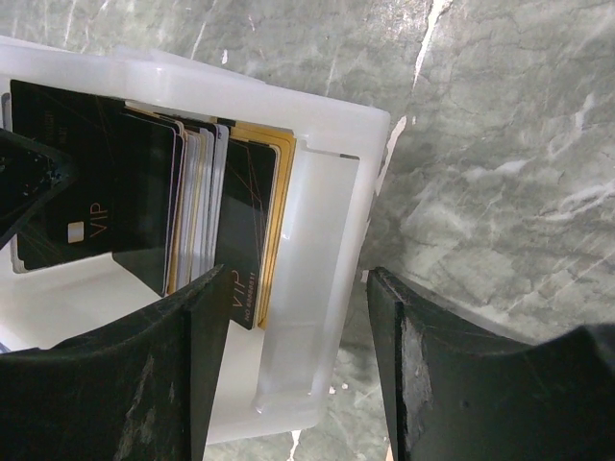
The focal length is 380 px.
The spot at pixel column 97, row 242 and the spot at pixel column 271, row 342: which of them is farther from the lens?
The spot at pixel column 97, row 242.
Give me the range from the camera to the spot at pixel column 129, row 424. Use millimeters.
It's 67 mm away.
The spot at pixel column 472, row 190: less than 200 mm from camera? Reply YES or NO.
YES
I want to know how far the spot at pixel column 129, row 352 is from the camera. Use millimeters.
68 mm from the camera.
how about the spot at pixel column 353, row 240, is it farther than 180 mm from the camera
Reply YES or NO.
NO
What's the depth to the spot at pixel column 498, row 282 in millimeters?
Looks like 127 mm.
